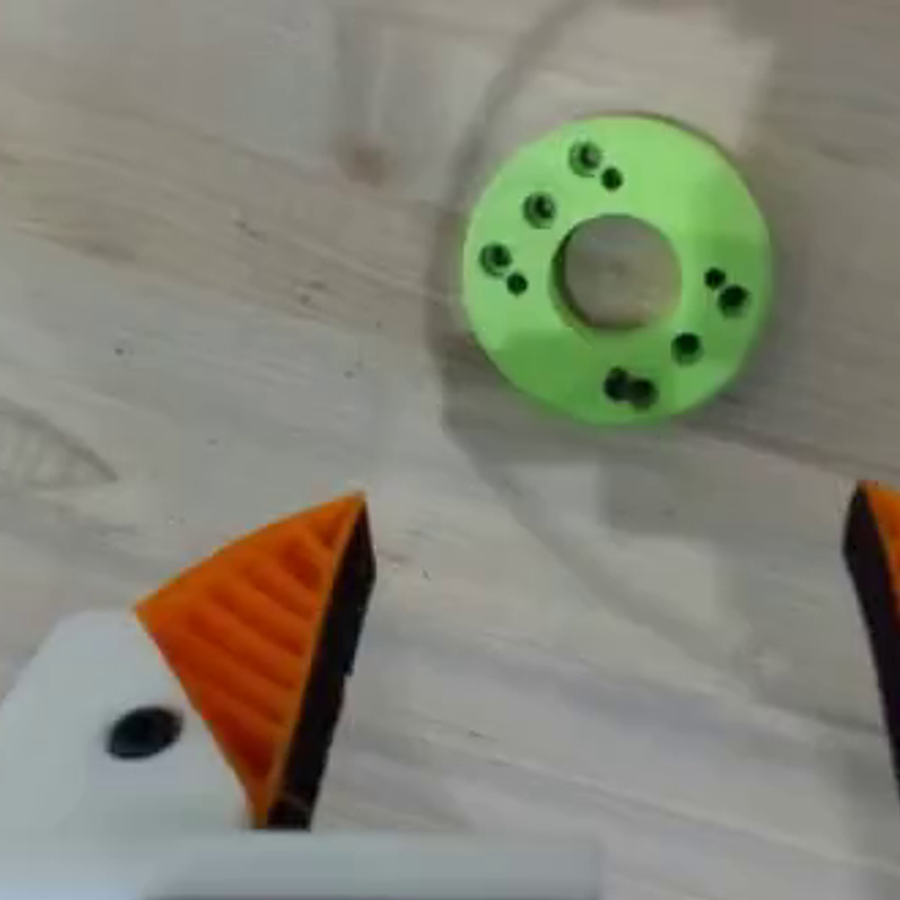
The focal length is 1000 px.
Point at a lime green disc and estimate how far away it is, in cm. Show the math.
Pixel: (617, 165)
Opposite edges: (465, 270), (770, 270)
Span in the image = 770 - 465 = 305 px
Actual span ~ 8.7 cm
Depth = focal length * actual span / span in the image = 1000 * 8.7 / 305 = 28.5 cm
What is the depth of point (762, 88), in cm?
28.0
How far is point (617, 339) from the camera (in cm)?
29.5
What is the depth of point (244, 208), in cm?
30.7
